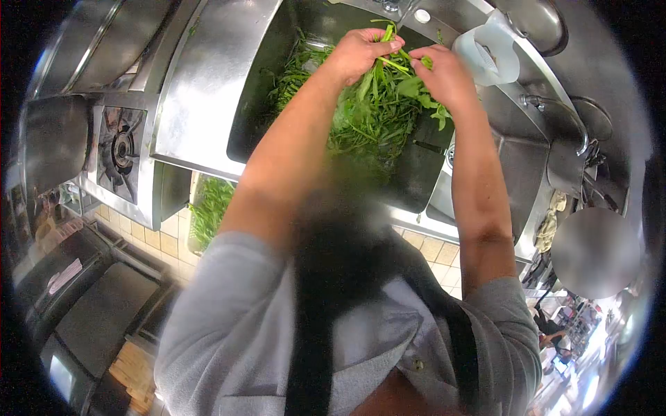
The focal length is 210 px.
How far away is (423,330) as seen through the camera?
6.55 inches

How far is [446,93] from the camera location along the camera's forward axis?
0.804 ft

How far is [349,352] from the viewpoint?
0.145 meters

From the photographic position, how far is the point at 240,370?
0.108 m

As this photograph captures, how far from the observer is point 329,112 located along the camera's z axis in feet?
0.887

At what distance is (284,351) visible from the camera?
0.425 ft

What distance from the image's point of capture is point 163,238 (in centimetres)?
129.9

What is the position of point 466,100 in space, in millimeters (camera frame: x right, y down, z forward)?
(191, -155, 233)

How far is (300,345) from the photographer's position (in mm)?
145

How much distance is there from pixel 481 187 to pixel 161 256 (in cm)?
209.3

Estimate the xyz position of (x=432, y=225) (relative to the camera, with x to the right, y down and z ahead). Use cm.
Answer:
(26.4, 4.3, 52.1)

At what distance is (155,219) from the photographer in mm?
497

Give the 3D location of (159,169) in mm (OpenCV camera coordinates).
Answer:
(-504, -115, 461)
